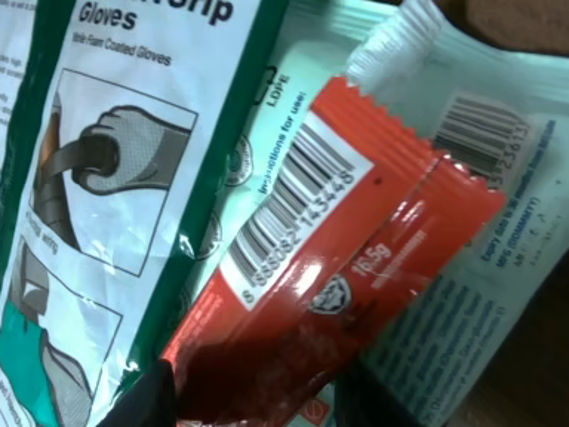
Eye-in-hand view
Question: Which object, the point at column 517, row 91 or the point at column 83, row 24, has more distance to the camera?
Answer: point at column 83, row 24

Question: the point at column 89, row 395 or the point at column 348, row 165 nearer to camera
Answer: point at column 348, row 165

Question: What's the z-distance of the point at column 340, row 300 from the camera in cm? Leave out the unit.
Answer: 7.7

